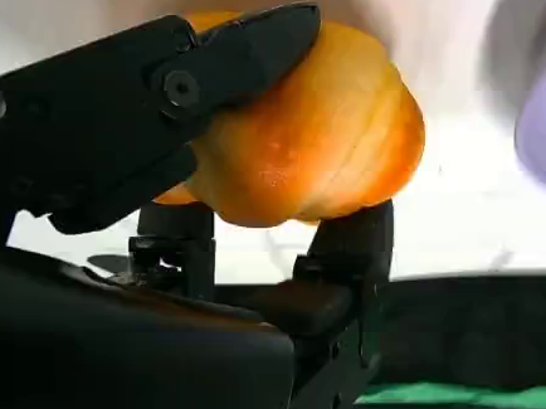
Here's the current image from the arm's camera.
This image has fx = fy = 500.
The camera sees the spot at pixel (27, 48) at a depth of 0.179 m.
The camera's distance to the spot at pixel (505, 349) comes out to 0.634 m.
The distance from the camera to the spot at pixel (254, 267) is 0.470 m.
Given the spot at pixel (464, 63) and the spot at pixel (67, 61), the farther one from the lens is the spot at pixel (464, 63).
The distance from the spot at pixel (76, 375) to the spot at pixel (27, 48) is 0.158 m.
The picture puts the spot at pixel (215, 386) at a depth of 0.066 m.
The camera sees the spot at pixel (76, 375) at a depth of 0.055 m.
